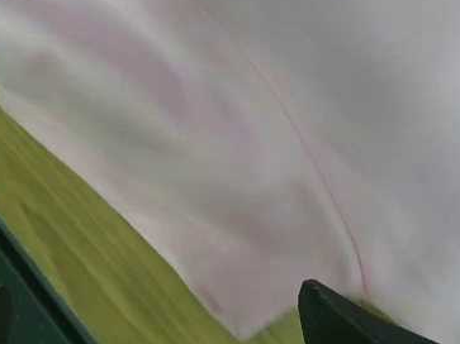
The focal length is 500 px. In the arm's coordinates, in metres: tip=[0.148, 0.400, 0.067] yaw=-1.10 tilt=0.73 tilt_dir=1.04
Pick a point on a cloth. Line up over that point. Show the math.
Cloth: pixel (330, 103)
Spot straight below the gripper: (214, 244)
Gap right in the picture ≈ 0.041 m
Gap up in the picture ≈ 0.053 m
Picture right, in the arm's axes = (cos(yaw), sin(yaw)) = (cos(-1.10), sin(-1.10)) = (0.454, -0.891)
Picture up, in the arm's axes = (-sin(yaw), cos(yaw)) = (0.891, 0.454)
Move = gap right × picture right + gap up × picture up = 0.041 × (0.454, -0.891) + 0.053 × (0.891, 0.454) = (0.066, -0.012) m
Goal = tip + move = (0.148, 0.400) + (0.066, -0.012) = (0.214, 0.388) m
Length of the move = √(0.066² + (-0.012)²) = 0.067 m
Lined up before the move (within 0.02 m)? 0.067 ≥ 0.02, so no
